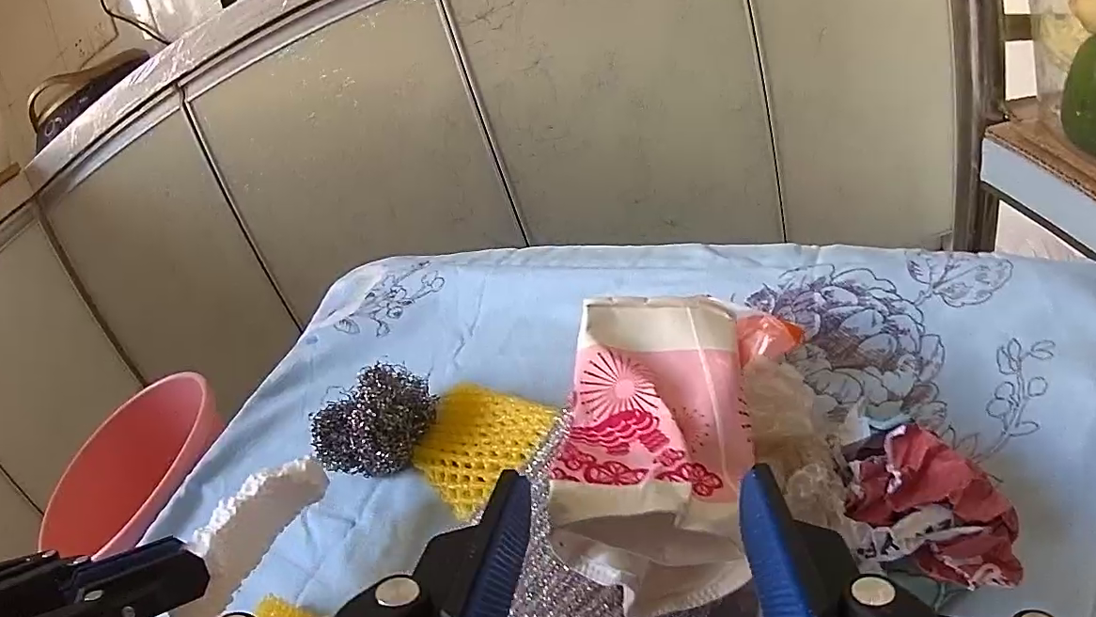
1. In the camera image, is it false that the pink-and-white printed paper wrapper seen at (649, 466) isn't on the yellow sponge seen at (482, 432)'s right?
yes
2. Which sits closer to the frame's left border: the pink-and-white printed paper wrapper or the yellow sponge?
the yellow sponge
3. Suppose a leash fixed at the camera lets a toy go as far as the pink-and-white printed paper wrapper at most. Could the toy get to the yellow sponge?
no
